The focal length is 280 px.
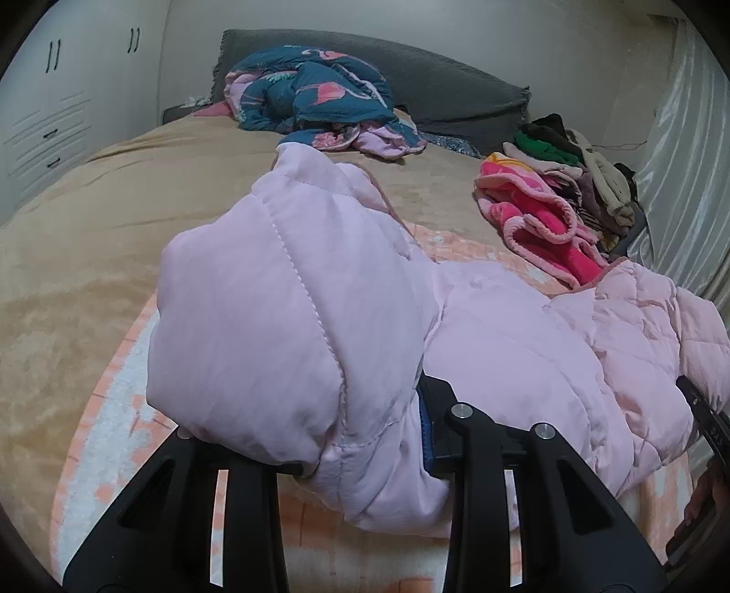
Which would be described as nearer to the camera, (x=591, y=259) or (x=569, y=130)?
(x=591, y=259)

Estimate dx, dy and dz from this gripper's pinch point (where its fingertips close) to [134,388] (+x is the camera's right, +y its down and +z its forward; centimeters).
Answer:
(-21.3, 5.6, 5.2)

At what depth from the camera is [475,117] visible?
4.777ft

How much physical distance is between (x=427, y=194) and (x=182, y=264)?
0.735 meters

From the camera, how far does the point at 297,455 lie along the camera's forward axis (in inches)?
2.41

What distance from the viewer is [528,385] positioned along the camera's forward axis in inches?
4.03

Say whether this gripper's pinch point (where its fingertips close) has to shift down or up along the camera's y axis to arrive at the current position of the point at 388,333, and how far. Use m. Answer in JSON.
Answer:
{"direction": "up", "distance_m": 0.023}

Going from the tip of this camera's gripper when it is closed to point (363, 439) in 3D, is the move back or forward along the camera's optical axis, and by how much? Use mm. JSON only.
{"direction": "back", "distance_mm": 63}

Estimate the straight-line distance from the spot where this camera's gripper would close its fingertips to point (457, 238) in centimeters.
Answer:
46.9

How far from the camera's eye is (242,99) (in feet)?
3.079

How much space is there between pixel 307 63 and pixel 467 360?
3.830 ft

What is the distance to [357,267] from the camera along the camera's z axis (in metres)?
0.078

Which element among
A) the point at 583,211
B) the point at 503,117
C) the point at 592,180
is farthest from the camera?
the point at 503,117

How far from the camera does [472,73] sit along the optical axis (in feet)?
4.414

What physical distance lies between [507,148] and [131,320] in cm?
199.1

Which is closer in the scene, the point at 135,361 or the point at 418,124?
the point at 135,361

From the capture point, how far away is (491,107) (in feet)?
4.593

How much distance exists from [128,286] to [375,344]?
0.369 m

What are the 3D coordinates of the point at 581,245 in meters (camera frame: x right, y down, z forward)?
(0.570, -0.120, 0.568)

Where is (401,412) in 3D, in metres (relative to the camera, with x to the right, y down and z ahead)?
(0.011, 0.036, 0.077)

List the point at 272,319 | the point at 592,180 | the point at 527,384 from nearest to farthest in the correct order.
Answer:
the point at 272,319
the point at 527,384
the point at 592,180

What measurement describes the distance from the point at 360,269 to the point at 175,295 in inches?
2.06

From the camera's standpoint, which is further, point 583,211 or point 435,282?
point 583,211

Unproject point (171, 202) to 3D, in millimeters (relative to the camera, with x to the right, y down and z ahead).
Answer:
(-382, -174, 441)

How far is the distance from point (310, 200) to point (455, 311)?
0.295ft

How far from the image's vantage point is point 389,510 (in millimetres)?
69

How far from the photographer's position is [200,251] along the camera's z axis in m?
0.066
